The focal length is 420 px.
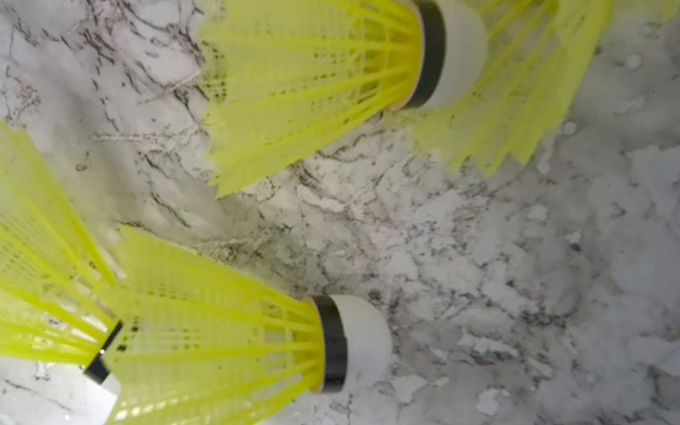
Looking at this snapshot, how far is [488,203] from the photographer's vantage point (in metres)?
0.151

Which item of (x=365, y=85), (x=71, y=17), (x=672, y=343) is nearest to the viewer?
(x=365, y=85)

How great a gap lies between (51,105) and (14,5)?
0.118ft

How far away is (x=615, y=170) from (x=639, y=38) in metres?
0.038

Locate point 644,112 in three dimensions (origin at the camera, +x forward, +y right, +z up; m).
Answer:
(0.160, 0.089, 0.027)

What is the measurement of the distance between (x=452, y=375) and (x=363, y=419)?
3.1 centimetres

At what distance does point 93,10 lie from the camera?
137 millimetres

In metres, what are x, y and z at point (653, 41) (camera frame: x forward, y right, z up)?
(0.162, 0.091, 0.047)

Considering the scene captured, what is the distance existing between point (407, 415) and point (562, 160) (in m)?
0.089

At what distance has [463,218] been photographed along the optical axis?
0.150 metres

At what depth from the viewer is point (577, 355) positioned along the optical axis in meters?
0.152

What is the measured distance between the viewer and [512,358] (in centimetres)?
14.9

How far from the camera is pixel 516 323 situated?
0.492ft

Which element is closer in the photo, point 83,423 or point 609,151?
point 83,423

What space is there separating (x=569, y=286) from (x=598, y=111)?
51 millimetres

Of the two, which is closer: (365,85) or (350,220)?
(365,85)

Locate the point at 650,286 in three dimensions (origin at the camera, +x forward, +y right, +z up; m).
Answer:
(0.157, 0.092, -0.023)

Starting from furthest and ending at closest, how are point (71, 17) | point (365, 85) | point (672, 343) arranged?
point (672, 343)
point (71, 17)
point (365, 85)

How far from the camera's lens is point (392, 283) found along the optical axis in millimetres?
145

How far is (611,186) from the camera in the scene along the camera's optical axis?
157 mm

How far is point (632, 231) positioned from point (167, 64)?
157mm

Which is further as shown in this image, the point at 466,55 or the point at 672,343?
the point at 672,343

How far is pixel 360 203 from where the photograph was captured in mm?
145
